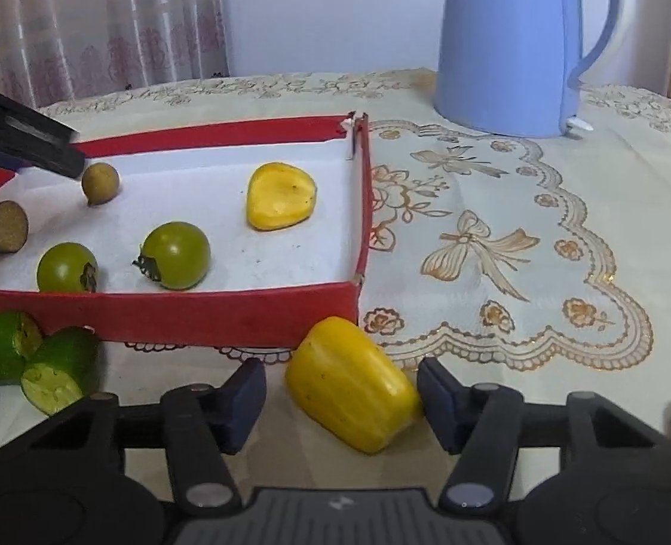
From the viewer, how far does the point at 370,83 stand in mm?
516

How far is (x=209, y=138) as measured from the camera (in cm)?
31.4

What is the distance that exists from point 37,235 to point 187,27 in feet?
3.80

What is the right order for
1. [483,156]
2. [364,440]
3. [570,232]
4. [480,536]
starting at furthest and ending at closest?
1. [483,156]
2. [570,232]
3. [364,440]
4. [480,536]

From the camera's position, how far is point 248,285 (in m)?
0.21

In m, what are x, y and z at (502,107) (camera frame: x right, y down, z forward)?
(0.152, -0.150, 0.366)

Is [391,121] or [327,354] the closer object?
[327,354]

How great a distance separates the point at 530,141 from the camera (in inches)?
14.34

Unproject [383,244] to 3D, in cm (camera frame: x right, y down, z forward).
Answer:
(2.6, -1.5, 23.8)

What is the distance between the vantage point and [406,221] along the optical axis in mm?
255

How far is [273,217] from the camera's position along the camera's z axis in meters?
0.24

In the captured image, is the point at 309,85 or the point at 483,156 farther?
the point at 309,85

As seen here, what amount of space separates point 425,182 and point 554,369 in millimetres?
167

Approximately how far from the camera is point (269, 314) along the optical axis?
0.546ft

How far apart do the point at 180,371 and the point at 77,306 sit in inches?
2.09

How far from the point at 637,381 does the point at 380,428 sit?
0.12 meters

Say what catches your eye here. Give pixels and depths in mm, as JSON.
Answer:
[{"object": "yellow wedge", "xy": [280, 194], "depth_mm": 245}, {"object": "small brownish-yellow round fruit", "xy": [100, 183], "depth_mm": 281}, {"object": "tablecloth", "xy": [621, 238], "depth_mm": 236}]

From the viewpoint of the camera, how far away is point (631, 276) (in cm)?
20.6
